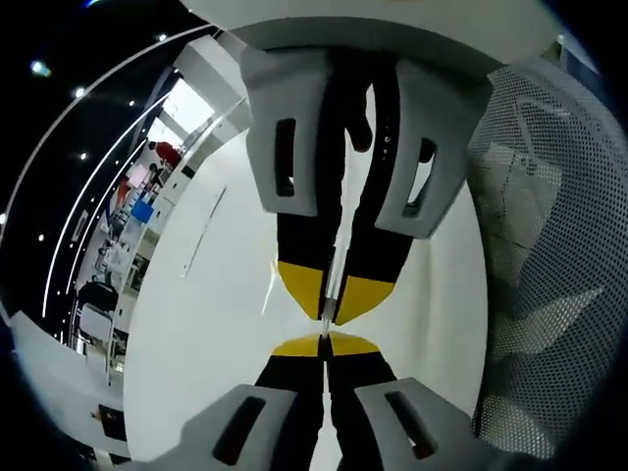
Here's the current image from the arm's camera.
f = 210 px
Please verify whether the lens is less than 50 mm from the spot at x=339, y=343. No.
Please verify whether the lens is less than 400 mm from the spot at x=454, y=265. Yes.
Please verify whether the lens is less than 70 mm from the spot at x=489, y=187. No.
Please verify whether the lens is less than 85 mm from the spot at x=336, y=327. No.
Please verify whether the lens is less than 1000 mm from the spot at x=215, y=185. Yes.
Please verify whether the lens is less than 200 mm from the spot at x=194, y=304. No.
